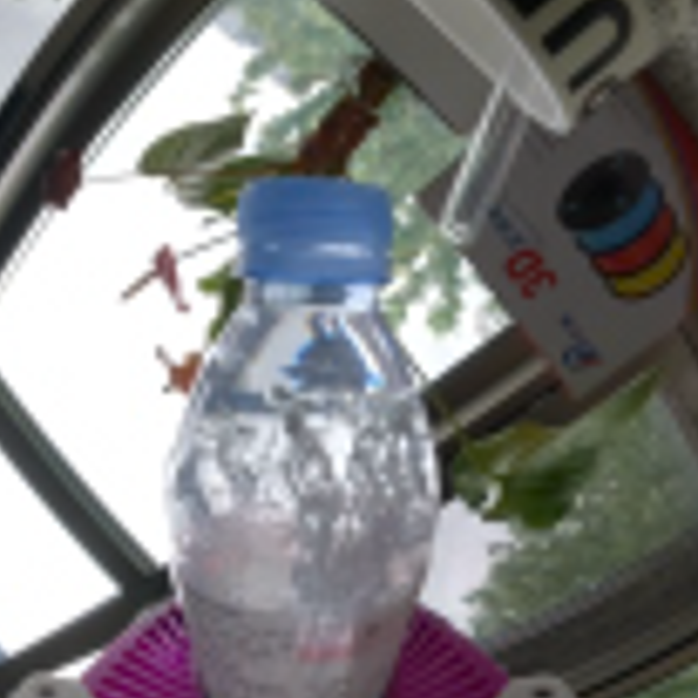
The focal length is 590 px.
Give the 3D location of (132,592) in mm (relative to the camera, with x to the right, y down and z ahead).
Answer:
(-455, 522, 1130)

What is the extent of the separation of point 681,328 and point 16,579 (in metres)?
1.557

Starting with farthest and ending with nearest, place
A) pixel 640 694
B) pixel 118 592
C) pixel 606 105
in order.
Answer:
pixel 118 592 → pixel 640 694 → pixel 606 105

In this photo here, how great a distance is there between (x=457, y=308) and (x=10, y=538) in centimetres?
119.1

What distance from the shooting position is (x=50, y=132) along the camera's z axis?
806mm

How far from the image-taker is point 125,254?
906 mm

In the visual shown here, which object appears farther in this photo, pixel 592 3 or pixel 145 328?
pixel 145 328

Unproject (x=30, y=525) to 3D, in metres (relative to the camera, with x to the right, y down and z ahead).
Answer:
(-0.734, 0.411, 1.194)

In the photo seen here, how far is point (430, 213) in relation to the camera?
43.5 centimetres

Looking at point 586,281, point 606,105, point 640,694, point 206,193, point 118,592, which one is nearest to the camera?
point 606,105

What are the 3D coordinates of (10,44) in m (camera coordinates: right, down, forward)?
(-0.569, -0.537, 0.799)

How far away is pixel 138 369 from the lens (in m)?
0.969

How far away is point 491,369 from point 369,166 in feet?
1.041

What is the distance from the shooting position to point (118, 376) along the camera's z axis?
983 mm

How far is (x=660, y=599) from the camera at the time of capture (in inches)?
32.44

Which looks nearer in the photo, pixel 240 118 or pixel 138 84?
pixel 240 118

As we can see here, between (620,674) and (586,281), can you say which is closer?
(586,281)

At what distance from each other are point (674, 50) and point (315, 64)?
554 mm

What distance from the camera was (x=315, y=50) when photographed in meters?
0.738

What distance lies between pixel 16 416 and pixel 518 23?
121.7cm

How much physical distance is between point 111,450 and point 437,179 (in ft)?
2.830

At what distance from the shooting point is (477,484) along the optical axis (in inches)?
19.57

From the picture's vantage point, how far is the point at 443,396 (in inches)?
32.71
